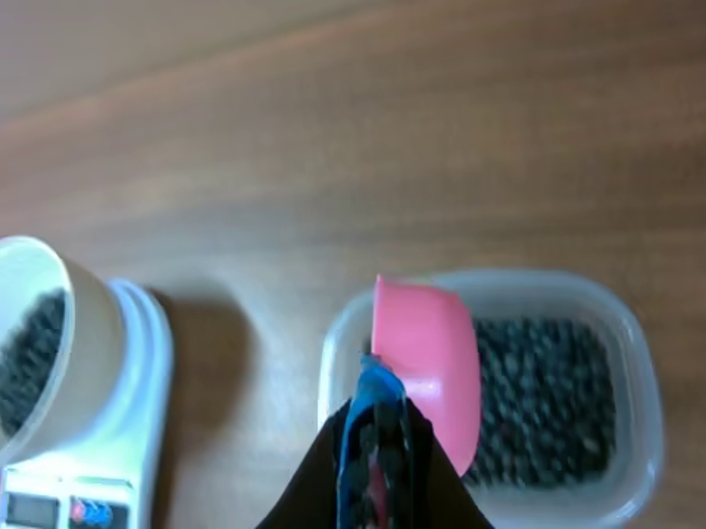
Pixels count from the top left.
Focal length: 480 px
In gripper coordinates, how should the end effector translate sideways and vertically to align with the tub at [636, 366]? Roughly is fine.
0.11 m to the right, then 0.06 m down
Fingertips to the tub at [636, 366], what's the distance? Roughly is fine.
~0.16 m
